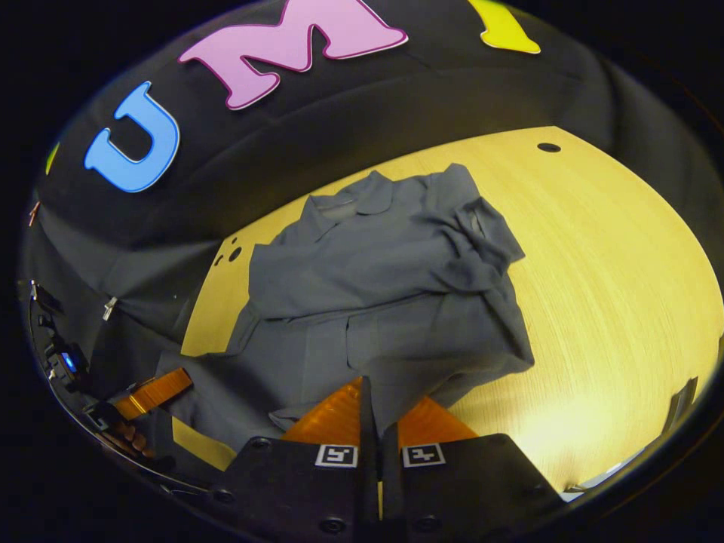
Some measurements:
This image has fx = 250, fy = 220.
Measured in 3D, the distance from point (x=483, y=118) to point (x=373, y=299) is fifty-two centimetres.
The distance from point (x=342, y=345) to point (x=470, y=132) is fifty-eight centimetres.
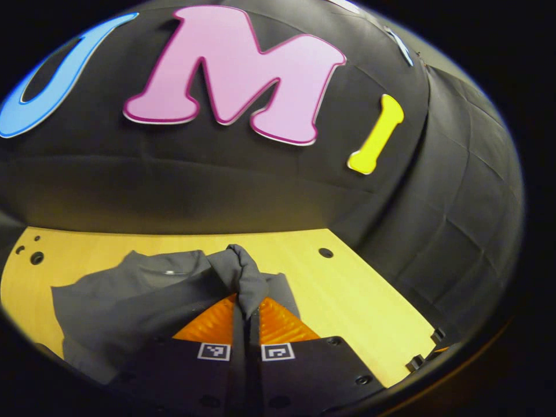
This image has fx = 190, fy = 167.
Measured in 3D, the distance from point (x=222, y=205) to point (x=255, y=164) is fourteen centimetres.
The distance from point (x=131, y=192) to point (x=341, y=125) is forty-nine centimetres.
